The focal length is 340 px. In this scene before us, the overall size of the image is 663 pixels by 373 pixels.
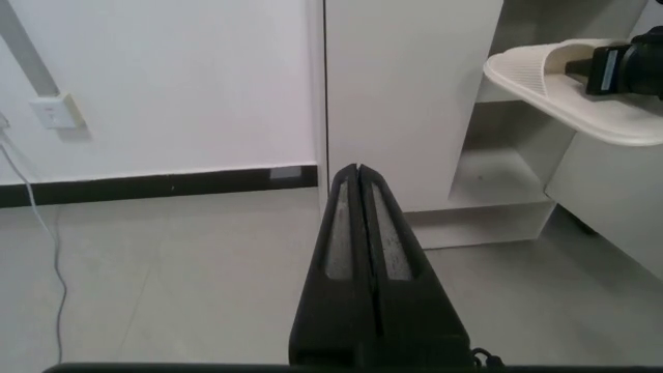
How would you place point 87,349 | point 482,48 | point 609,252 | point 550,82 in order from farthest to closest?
point 609,252, point 87,349, point 482,48, point 550,82

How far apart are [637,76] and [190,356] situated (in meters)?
0.674

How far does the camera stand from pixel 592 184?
554 millimetres

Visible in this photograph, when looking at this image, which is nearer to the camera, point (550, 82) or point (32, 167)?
point (550, 82)

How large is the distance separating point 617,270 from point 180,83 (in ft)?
3.213

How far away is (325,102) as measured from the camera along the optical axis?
0.468 metres

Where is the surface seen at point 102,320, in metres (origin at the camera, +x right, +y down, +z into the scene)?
(-0.407, 0.233, 0.609)

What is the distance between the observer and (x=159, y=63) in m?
0.646

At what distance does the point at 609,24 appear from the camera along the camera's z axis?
494 mm

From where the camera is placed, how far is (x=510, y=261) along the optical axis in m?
0.711

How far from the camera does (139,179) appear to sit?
0.786 metres

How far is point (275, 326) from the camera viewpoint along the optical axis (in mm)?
604

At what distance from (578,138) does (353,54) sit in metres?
0.416

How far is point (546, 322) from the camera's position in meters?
0.611

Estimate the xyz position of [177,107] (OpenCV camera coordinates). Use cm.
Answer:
(-31.0, -17.7, 70.1)

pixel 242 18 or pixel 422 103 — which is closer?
pixel 422 103

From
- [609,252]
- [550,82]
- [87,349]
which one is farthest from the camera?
[609,252]

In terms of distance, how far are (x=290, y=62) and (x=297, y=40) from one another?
0.144 feet

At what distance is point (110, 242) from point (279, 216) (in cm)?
36.6

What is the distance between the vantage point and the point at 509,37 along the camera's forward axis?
2.215 ft

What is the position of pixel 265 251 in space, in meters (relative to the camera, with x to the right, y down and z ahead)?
(-0.130, 0.125, 0.718)

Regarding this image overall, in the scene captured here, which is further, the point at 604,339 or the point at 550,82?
the point at 604,339

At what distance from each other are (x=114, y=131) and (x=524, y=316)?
902mm
